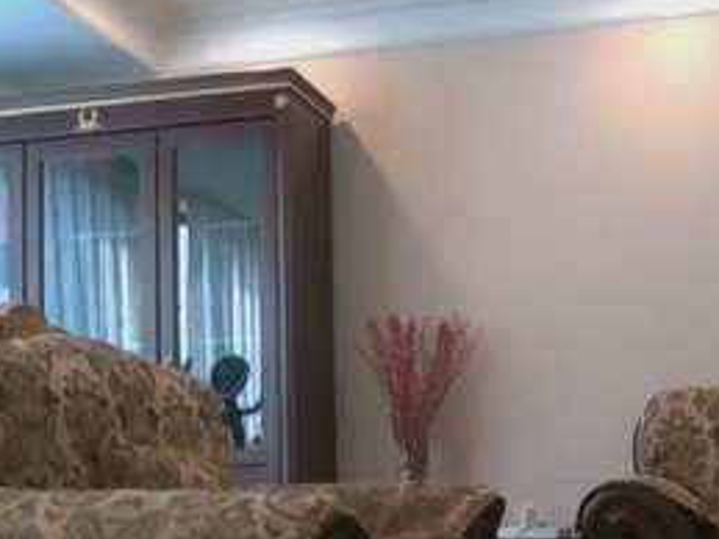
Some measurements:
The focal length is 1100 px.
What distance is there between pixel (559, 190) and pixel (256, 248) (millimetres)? 1092
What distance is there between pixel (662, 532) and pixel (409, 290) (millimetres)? 1584
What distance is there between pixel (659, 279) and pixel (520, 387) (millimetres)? 624
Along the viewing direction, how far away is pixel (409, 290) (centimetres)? 409
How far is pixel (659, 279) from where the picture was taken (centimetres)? 379
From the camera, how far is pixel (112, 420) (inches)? 87
